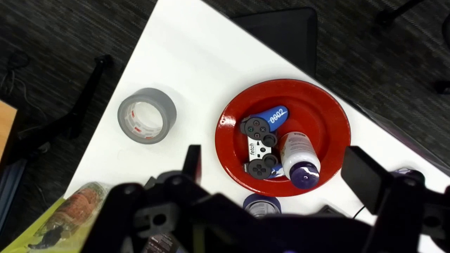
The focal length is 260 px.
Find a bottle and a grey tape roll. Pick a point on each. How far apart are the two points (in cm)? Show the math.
Bottle: at (299, 150), depth ~ 45.5 cm
Grey tape roll: at (148, 115), depth ~ 53.9 cm
Difference across the image ~ 29.8 cm
Depth difference = 53.9 - 45.5 = 8.4 cm
Straight-line distance = sqrt(difference across the image**2 + depth difference**2) = sqrt(29.8**2 + 8.4**2) = 31.0 cm
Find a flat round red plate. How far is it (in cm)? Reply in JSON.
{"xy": [316, 102], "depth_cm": 48.4}
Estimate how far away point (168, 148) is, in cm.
56.5
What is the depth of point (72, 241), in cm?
52.1
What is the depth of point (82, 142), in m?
1.480
